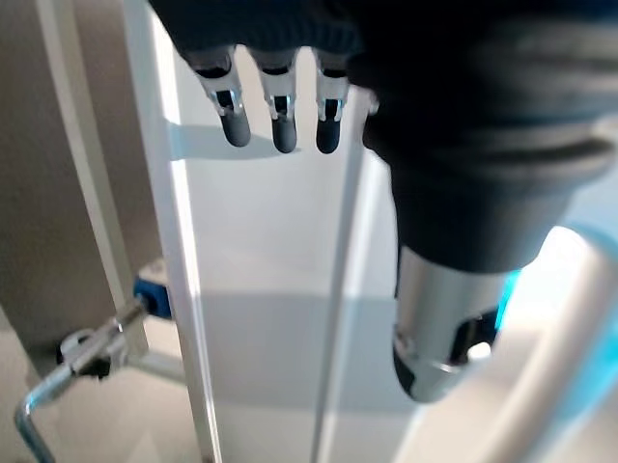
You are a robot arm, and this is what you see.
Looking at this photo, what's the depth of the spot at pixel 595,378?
Around 6.0 in

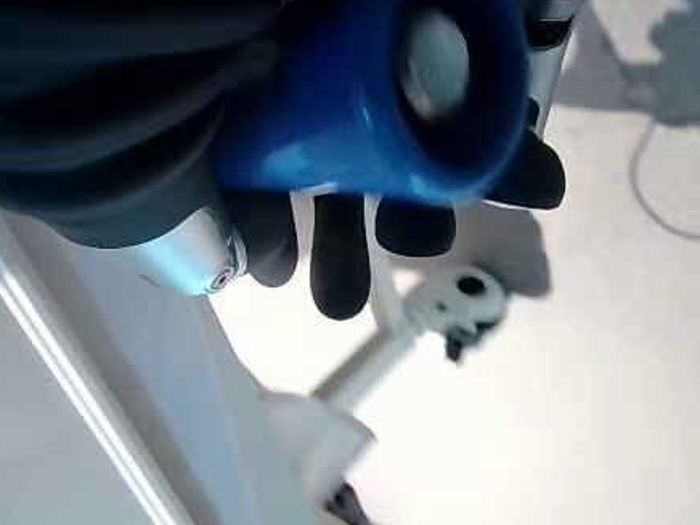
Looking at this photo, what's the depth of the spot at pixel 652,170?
Around 18.5 in

